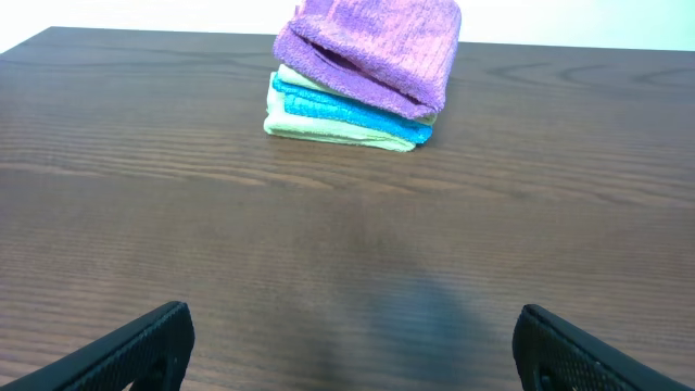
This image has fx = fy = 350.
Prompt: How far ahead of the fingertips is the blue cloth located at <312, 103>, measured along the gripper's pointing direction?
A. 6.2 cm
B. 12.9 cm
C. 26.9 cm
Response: C

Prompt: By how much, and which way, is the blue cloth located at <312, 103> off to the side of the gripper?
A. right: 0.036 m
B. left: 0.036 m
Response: B

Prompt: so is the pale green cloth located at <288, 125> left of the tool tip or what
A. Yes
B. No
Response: A

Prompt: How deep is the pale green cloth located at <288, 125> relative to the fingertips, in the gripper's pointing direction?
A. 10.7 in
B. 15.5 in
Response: A

